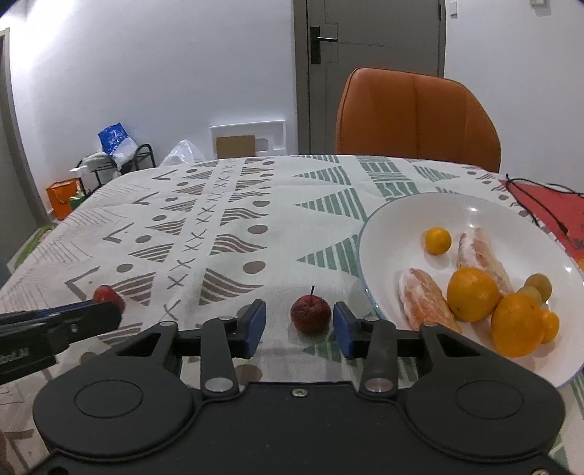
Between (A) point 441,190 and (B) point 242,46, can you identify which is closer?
(A) point 441,190

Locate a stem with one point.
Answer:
[312,290]

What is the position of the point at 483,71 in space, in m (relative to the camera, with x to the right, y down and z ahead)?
(0.856, -0.793, 0.866)

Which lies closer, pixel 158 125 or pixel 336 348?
pixel 336 348

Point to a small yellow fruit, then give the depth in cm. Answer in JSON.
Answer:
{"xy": [438, 240], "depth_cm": 20.9}

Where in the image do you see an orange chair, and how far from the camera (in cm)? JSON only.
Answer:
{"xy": [415, 116], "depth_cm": 61.0}

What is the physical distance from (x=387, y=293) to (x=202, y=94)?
167.2 cm

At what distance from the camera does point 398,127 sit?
60.4cm

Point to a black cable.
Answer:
[552, 215]

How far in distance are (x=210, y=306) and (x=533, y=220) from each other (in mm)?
368

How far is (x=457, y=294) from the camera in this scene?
15.3 cm

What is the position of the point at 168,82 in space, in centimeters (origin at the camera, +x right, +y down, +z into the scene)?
(-81.5, -98.1, 133.8)

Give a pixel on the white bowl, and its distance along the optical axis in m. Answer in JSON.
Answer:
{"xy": [386, 227], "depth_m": 0.209}

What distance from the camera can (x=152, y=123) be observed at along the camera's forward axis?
4.886 feet

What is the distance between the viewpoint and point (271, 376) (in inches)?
5.66

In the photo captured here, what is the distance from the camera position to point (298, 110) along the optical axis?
4.790 ft

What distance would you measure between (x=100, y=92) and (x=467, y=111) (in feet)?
6.933

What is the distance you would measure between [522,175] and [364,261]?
41.32 inches

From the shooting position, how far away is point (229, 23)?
114.1 cm

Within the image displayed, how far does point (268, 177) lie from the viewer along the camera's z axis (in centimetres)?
36.2

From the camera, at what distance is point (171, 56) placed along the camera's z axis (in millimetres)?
1238
